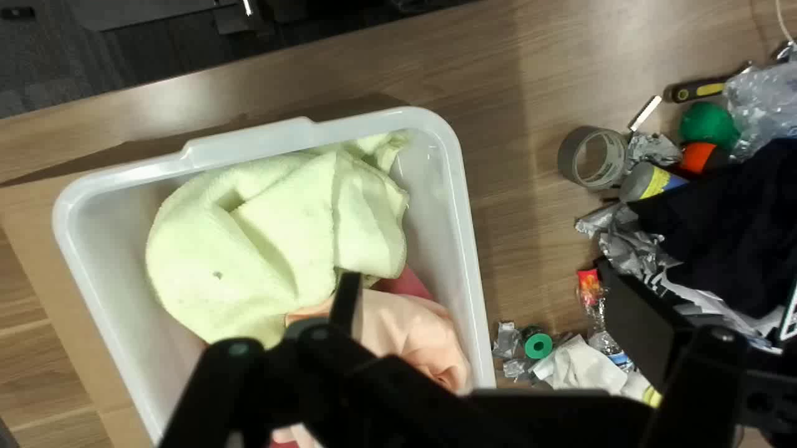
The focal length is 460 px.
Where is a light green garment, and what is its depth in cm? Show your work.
Position in the image: (274, 243)
Edge pixels: (148, 276), (402, 224)
Size in pixels = √((402 - 148)² + (276 - 224)²) = 259 px
Real size ≈ 20.4 cm
Depth = focal length · real size / size in pixels = 460 · 20.4 / 259 = 36.2 cm
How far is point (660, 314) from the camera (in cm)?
12.8
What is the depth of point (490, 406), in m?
0.092
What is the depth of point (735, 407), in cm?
8.4
